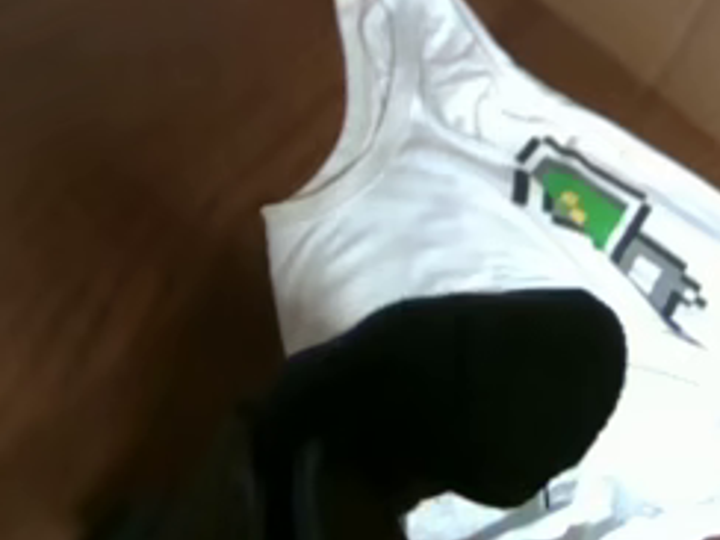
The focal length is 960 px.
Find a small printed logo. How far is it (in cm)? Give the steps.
Pixel: (594, 202)
Edge pixels: (521, 151), (704, 300)
Size in the image = √((704 - 521)² + (300 - 151)²) = 236 px
True size ≈ 13.4 cm
Distance = focal length · true size / size in the image = 960 · 13.4 / 236 = 54.5 cm
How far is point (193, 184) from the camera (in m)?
0.587
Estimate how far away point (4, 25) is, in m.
0.642
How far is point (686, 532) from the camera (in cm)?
49.0
